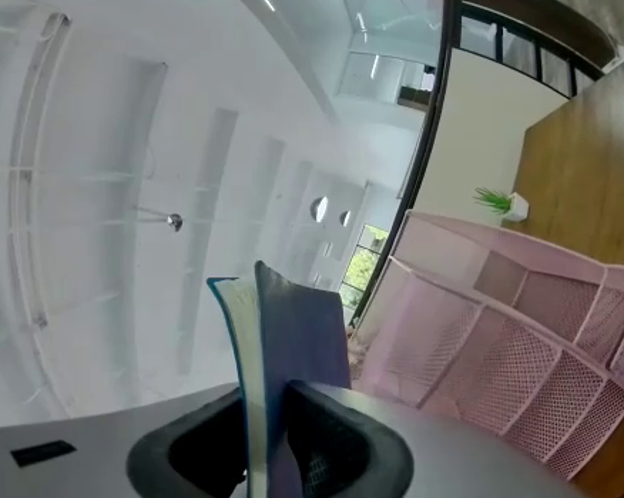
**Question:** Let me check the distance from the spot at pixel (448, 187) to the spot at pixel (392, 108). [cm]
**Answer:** 290.3

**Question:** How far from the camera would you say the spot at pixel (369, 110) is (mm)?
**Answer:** 2886

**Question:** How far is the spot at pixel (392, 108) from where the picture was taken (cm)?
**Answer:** 275.9

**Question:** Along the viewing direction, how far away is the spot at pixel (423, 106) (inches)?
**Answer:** 71.3

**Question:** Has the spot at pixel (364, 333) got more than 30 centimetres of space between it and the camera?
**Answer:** yes

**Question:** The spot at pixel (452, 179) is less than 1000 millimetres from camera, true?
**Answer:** yes

